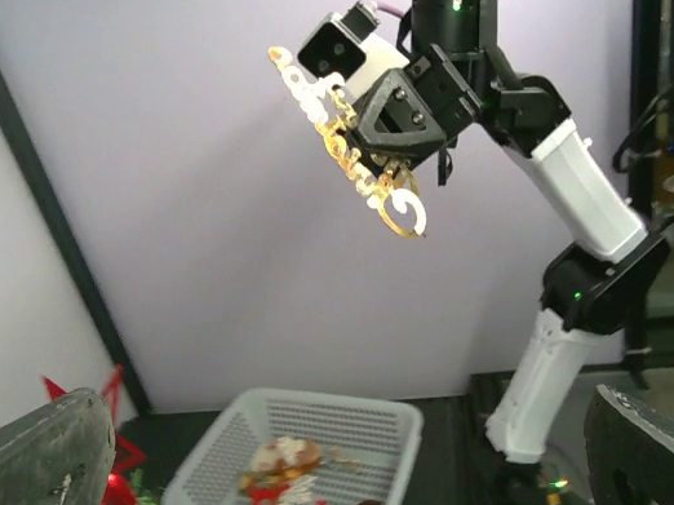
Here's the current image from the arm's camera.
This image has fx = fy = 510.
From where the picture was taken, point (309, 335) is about 102.1 cm away.
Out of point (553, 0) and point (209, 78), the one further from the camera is point (209, 78).
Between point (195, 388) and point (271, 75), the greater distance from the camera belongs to point (195, 388).
